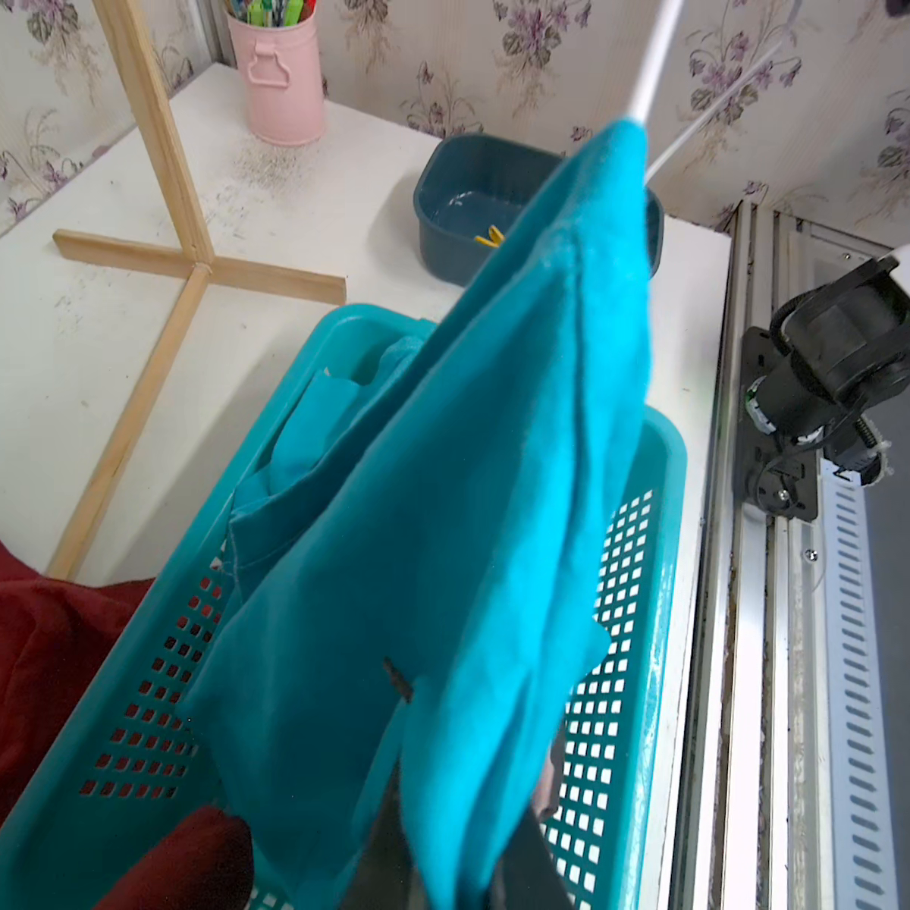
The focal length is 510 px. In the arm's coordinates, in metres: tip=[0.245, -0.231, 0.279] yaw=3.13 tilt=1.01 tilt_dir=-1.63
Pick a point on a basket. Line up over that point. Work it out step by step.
Basket: at (70, 786)
Spot straight below the gripper: (425, 763)
Gap right in the image ≈ -0.160 m
Gap up in the image ≈ -0.010 m
Image right, in the arm's axes = (cos(yaw), sin(yaw)) = (cos(3.13), sin(3.13)) = (-1.000, 0.012)
Image up, in the arm's axes = (-sin(yaw), cos(yaw)) = (-0.012, -1.000)
Move = gap right × image right + gap up × image up = -0.160 × (-1.000, 0.012) + (-0.010) × (-0.012, -1.000) = (0.160, 0.008) m
Goal = tip + move = (0.245, -0.231) + (0.160, 0.008) = (0.405, -0.223) m
Length of the move = √(0.160² + 0.008²) = 0.160 m
Lined up already (within 0.02 m)? 0.160 ≥ 0.02, so no
